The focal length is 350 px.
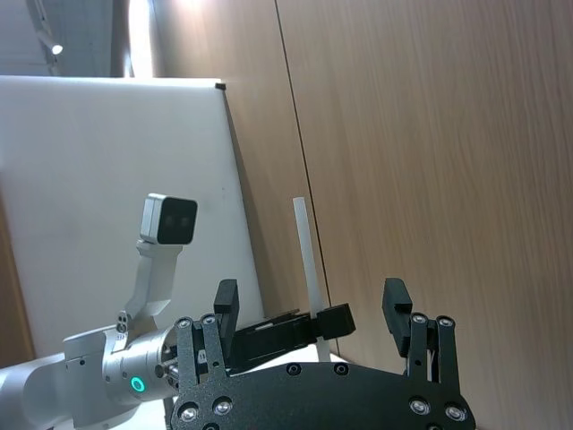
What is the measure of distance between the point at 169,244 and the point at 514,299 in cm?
35.5

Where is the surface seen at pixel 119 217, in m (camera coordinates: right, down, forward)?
(-0.402, 0.006, 0.834)

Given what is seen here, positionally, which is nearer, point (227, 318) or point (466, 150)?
point (227, 318)

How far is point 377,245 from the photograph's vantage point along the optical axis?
1.784ft

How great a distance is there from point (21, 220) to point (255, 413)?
2.796 feet

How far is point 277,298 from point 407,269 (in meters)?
0.472

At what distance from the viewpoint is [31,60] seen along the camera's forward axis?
2.989 metres

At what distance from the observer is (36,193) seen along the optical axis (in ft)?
2.489

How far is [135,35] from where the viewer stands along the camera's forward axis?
2011 mm

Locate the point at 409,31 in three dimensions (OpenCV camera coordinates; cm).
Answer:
(14.7, -22.2, 42.2)

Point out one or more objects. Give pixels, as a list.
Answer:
- straw [309, 270]

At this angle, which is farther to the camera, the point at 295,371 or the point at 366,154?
the point at 366,154

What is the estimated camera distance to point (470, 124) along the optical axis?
377mm

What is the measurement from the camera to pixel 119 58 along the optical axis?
9.516ft

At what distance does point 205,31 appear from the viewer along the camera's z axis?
3.356 feet

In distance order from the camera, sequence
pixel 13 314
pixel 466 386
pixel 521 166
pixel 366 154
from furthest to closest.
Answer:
pixel 13 314
pixel 366 154
pixel 466 386
pixel 521 166

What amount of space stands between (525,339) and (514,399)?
0.259 ft

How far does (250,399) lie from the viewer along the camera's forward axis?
0.108 meters
